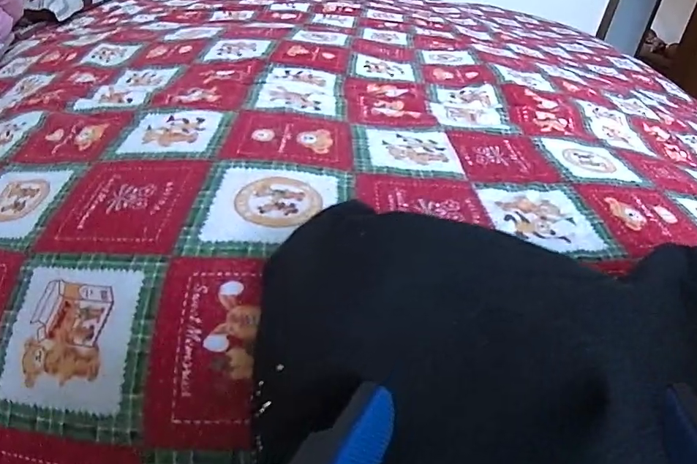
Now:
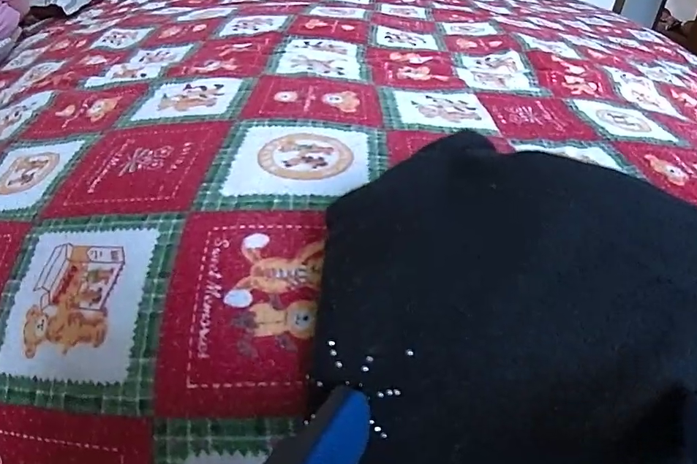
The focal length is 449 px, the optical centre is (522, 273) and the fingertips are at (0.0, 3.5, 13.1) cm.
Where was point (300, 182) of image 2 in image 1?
[272, 229]
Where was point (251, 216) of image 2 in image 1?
[227, 263]
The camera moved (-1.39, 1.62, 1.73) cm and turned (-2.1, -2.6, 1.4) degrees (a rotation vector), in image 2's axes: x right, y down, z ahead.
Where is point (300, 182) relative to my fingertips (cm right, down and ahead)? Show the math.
Match in image 1: (272, 229)
Lens distortion: too large to triangulate
Depth by eye: about 19.3 cm
Right of the camera: about -10.6 cm
Down from the camera: about -4.4 cm
Offset = (right, down, depth) - fingertips = (-10.6, -4.4, 19.3) - (0.0, 3.5, 13.1) = (-10.6, -7.9, 6.2) cm
Between the fingers? no
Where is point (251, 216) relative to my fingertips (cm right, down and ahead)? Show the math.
Match in image 1: (227, 263)
Lens distortion: too large to triangulate
Depth by eye: about 16.7 cm
Right of the camera: about -11.6 cm
Down from the camera: about -2.4 cm
Offset = (right, down, depth) - fingertips = (-11.6, -2.4, 16.7) - (0.0, 3.5, 13.1) = (-11.6, -5.9, 3.6) cm
Between the fingers? no
